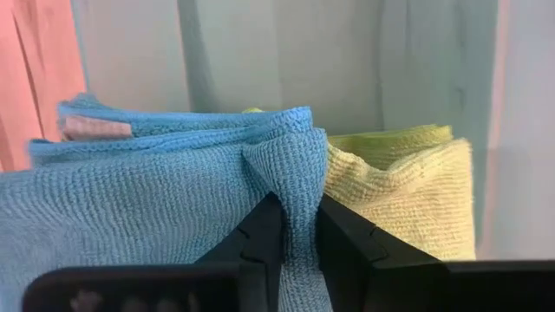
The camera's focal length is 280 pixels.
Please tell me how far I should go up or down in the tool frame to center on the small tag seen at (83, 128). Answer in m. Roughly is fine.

The up/down move of the end effector in its own frame that lines it up with the small tag seen at (83, 128) is 0.03 meters up.

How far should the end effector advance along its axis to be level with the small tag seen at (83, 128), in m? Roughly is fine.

Depth-wise, along the approach, the small tag seen at (83, 128) lies in front of the fingers by 0.01 meters.

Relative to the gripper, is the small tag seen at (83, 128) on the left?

Yes.

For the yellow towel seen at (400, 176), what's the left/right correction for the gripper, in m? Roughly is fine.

I need to move sideways to line up with the yellow towel seen at (400, 176), and the move is 0.04 meters to the right.

